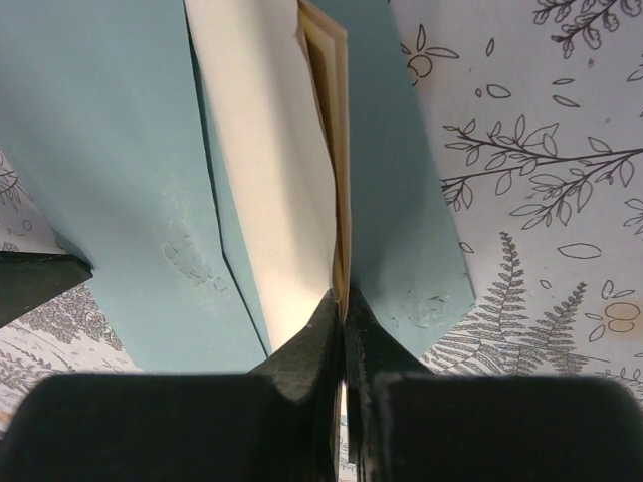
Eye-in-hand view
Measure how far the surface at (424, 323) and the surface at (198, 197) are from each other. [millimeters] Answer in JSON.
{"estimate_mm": 88}

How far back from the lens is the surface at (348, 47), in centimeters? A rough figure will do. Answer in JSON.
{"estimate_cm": 10}

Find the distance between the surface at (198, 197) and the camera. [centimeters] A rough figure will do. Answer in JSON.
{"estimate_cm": 15}

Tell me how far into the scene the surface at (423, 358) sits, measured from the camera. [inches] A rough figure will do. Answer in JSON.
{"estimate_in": 6}

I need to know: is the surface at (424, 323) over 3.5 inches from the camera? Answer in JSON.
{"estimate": true}

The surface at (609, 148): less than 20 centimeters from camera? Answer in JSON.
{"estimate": true}

